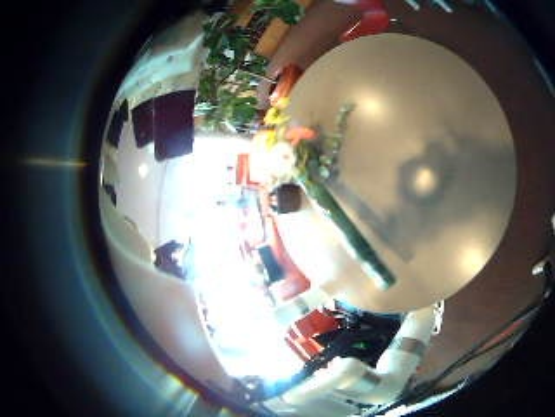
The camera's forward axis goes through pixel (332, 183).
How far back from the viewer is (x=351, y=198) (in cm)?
31.4

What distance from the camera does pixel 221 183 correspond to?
12.565 ft

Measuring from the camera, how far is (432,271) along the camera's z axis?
17.6 centimetres

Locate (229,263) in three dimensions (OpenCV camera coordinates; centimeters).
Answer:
(-322.9, 248.3, 293.3)

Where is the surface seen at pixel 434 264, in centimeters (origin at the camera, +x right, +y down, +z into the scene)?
(18.9, 15.2, 17.6)

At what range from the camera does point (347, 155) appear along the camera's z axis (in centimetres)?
31.8

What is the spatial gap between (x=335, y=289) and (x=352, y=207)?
304mm

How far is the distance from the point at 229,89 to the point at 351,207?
3519mm

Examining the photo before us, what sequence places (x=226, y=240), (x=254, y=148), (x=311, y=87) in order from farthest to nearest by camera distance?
(x=226, y=240), (x=254, y=148), (x=311, y=87)

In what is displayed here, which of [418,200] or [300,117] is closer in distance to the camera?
[418,200]

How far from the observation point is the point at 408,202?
0.220m

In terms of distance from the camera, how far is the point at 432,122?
0.592 ft

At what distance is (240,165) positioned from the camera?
2.971 meters

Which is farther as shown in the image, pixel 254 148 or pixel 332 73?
pixel 254 148

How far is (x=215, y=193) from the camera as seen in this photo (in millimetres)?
3578

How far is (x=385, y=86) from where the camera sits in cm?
23.4

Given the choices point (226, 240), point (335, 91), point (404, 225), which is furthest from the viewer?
point (226, 240)

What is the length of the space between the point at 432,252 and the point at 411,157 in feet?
0.596

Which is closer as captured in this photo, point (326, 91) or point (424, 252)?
point (424, 252)

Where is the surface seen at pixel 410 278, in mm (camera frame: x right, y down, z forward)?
(160, 198, 206)

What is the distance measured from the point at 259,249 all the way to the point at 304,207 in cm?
101.3

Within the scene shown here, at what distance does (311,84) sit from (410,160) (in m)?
0.453

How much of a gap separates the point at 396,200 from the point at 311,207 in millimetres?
278
